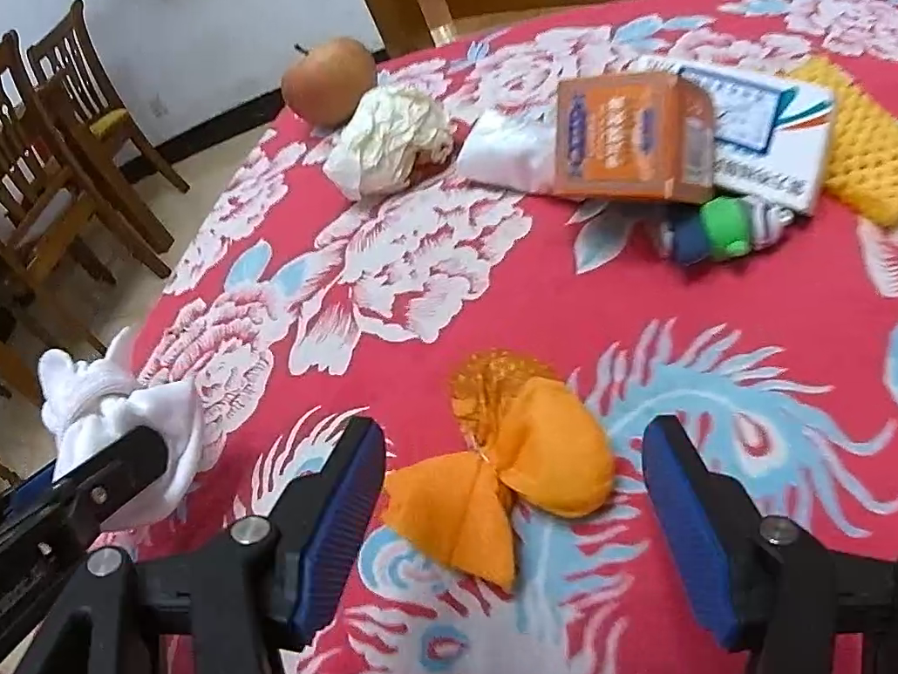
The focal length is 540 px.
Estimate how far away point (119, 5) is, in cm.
147.4
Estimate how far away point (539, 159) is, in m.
0.222
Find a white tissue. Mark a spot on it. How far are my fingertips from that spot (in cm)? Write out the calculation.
Where the fingertips would meet: pixel (516, 438), depth ≈ 12.9 cm
White tissue: pixel (395, 126), depth ≈ 25.5 cm
Forward = object depth - fingertip depth = 25.5 - 12.9 = 12.6 cm
Right of the fingertips ≈ -5.9 cm
Down from the fingertips ≈ -11.8 cm
Total distance = √(forward² + right² + down²) = √(12.6² + (-5.9)² + (-11.8)²) = 18.2 cm
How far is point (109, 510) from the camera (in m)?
0.118
